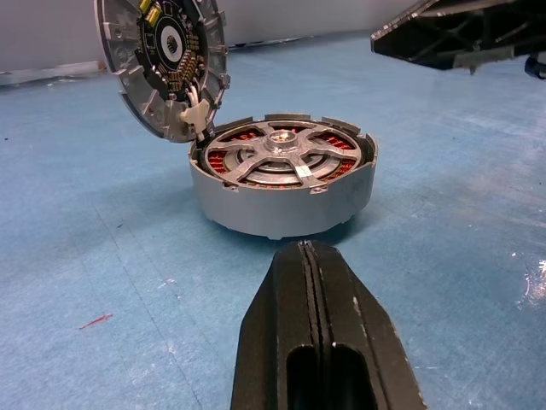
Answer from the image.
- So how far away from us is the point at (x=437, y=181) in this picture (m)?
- The point at (x=437, y=181) sits about 0.207m away.
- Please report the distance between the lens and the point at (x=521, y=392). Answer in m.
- It's roughly 0.102m from the lens.
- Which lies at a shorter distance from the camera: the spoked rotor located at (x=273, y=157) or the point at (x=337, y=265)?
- Closer: the point at (x=337, y=265)
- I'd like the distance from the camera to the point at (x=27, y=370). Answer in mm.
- Somewhere near 108mm.
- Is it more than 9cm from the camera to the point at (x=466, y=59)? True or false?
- True.
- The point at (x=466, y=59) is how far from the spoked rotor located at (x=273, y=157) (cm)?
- approx 9.0cm
